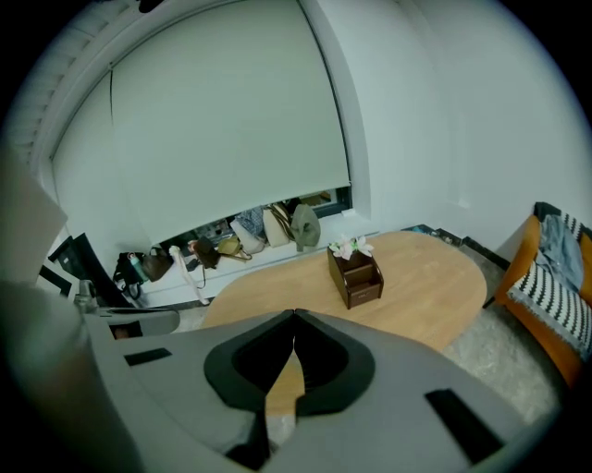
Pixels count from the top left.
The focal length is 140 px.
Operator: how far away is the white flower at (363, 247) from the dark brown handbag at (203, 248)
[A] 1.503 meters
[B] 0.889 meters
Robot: [B] 0.889 meters
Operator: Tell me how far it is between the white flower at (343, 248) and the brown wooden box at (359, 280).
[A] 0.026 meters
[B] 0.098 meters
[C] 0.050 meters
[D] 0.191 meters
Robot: [B] 0.098 meters
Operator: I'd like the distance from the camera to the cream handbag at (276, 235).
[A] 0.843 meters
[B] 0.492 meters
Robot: [A] 0.843 meters
